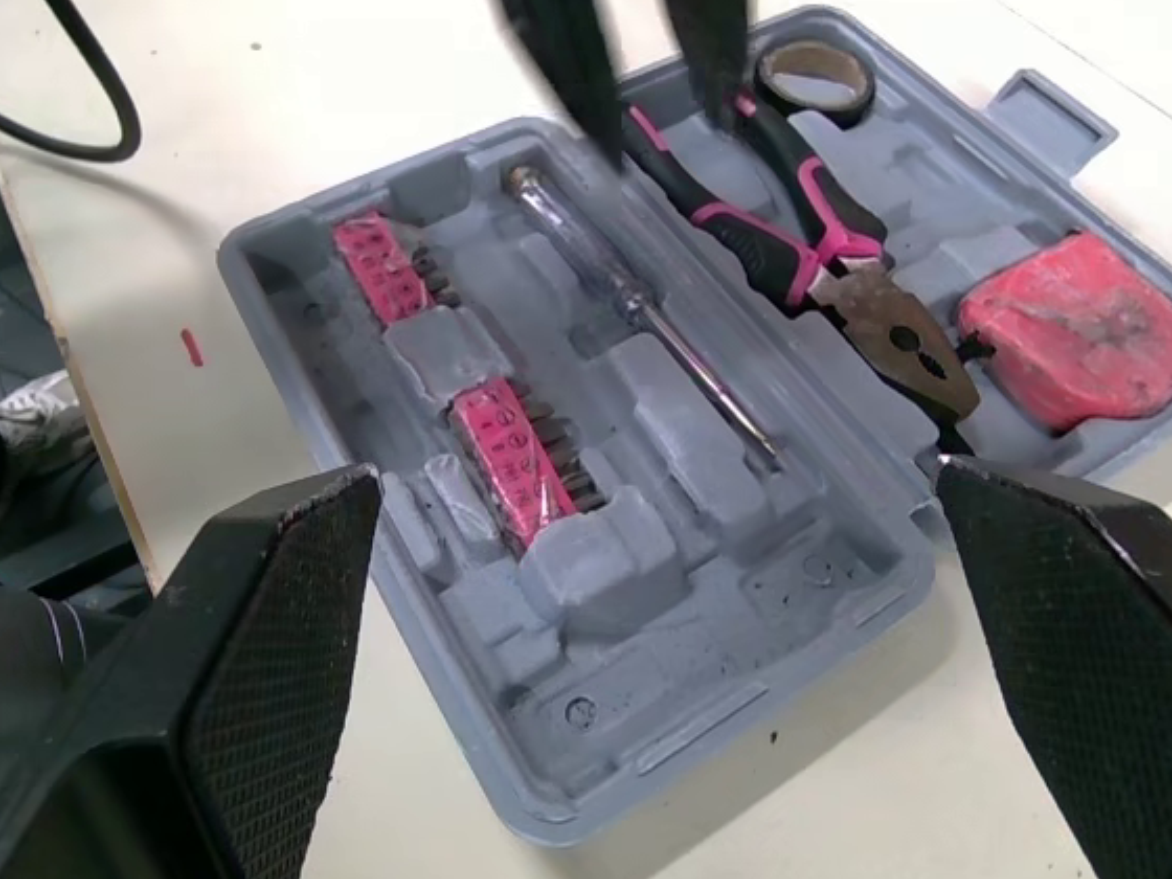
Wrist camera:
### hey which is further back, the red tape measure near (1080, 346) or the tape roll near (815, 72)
tape roll

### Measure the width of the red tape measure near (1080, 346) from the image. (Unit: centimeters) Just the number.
5.8

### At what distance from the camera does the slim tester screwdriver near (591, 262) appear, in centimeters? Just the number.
26.1

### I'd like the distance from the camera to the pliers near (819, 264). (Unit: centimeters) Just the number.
25.3

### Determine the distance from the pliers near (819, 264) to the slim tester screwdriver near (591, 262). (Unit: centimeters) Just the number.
7.1

